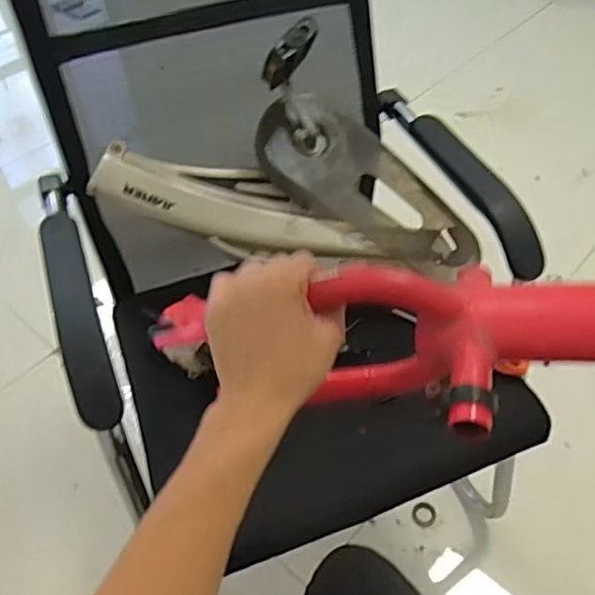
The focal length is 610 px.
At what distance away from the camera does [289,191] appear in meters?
0.806

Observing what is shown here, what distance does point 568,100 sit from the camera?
2251 mm

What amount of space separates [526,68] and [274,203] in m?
2.160

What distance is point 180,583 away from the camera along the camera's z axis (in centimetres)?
33.3

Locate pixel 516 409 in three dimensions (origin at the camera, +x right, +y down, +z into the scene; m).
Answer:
(0.276, 0.141, 0.775)

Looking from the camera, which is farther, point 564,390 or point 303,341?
point 564,390

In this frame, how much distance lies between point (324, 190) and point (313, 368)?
1.425ft

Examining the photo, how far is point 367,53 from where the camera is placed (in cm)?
86.2

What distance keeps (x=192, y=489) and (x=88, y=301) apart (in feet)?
1.143

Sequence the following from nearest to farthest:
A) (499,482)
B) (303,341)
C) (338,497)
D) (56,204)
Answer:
(303,341) → (338,497) → (56,204) → (499,482)

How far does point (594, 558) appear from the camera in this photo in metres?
1.110

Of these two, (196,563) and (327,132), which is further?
(327,132)

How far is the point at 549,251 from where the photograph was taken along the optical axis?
1699 millimetres

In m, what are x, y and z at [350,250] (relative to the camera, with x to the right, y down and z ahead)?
(0.069, -0.061, 0.797)

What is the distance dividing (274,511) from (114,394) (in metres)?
0.217

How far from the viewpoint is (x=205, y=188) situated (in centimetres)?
79.8

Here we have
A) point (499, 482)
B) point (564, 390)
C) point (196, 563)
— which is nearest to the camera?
point (196, 563)

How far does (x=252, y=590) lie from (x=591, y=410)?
0.740 meters

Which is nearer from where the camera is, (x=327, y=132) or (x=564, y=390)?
(x=327, y=132)

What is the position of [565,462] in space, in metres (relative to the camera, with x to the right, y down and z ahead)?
(0.523, 0.322, 1.199)

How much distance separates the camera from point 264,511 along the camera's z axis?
0.658 meters

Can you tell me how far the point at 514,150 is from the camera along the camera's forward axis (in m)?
2.000

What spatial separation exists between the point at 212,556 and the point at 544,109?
88.17 inches
